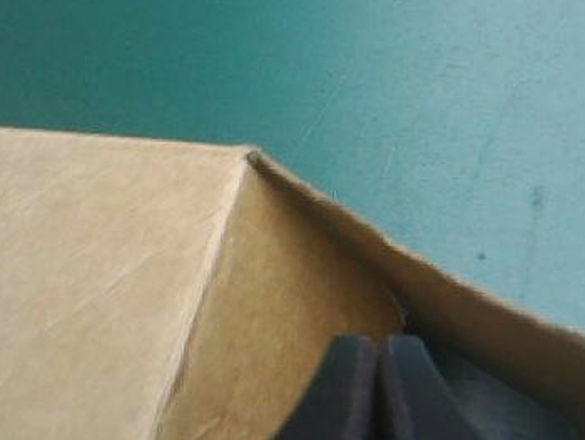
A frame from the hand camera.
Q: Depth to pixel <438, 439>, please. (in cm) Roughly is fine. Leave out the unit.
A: 9
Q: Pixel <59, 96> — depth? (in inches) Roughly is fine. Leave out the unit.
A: 17
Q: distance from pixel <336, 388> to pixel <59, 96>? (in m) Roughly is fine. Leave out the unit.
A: 0.37
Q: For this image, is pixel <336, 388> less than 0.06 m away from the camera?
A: No
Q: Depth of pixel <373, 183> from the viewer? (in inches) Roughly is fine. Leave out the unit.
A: 15
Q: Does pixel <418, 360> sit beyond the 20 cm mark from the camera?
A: No
